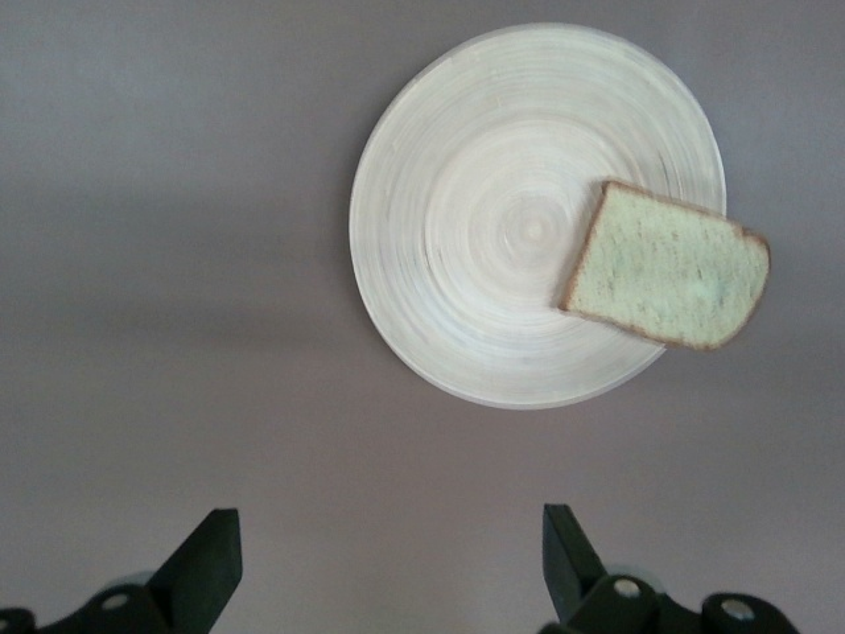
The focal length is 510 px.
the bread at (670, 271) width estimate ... 5.6 in.
